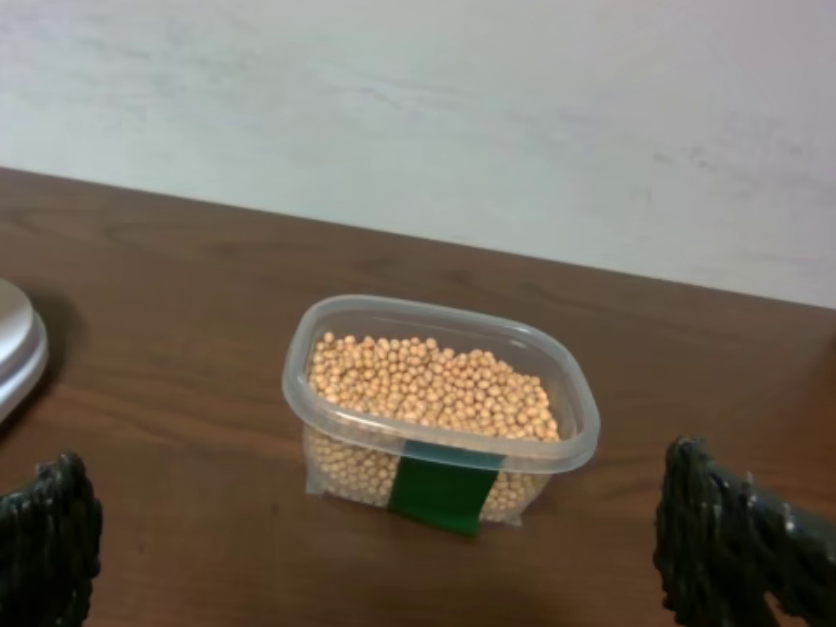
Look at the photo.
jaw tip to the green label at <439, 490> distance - 19 cm.
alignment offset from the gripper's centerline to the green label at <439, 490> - Right: 3 cm, then down: 12 cm.
